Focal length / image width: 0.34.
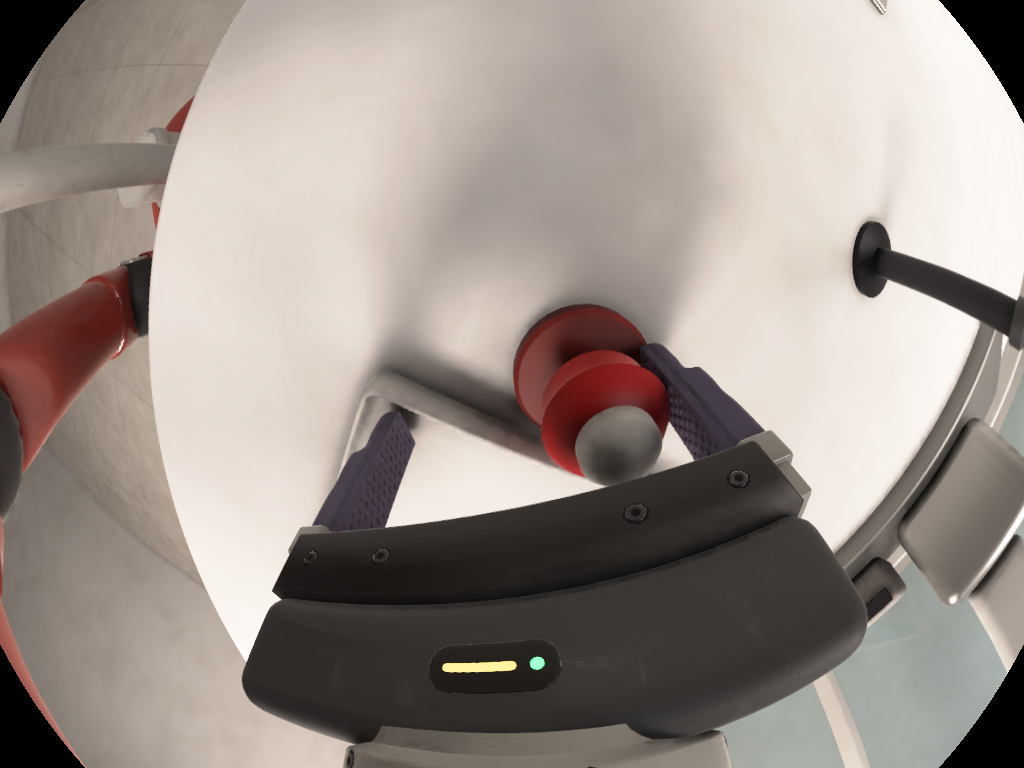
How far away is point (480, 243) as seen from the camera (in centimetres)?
13.1

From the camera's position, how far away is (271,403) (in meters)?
0.161

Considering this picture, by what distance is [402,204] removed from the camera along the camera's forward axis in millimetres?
122

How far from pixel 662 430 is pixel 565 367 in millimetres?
41

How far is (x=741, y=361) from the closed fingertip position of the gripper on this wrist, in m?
0.123

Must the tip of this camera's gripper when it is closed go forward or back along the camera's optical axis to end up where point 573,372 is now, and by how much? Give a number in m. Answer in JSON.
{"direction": "back", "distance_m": 0.037}

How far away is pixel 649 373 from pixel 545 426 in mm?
39

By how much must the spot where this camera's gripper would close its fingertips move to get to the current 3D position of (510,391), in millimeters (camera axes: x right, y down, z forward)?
(-4, -3, 10)

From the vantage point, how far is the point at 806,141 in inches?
4.02

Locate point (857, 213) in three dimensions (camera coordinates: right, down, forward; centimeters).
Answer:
(21.2, -10.4, 11.6)

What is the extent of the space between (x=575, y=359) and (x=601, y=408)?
24 millimetres

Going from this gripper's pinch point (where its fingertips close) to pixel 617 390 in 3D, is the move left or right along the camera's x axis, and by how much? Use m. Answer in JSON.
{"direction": "right", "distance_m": 0.029}

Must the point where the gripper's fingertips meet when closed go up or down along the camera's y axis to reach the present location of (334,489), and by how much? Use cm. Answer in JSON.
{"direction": "down", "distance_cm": 3.2}

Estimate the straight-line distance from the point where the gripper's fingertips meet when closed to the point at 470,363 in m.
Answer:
0.027

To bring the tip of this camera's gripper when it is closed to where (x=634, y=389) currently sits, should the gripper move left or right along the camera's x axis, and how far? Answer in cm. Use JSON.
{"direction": "right", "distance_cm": 3.5}

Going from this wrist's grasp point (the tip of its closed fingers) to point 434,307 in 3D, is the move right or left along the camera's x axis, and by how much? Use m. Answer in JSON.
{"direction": "left", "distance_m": 0.037}

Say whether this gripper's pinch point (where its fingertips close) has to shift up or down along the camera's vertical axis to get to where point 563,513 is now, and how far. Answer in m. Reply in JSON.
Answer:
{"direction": "down", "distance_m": 0.018}

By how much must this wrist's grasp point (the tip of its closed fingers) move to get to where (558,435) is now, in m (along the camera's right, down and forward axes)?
(0.011, 0.010, -0.042)

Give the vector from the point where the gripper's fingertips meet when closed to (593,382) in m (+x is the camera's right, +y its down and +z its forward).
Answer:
(0.021, -0.007, -0.047)

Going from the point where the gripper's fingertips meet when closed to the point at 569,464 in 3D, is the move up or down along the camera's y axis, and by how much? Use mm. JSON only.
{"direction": "down", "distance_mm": 21}
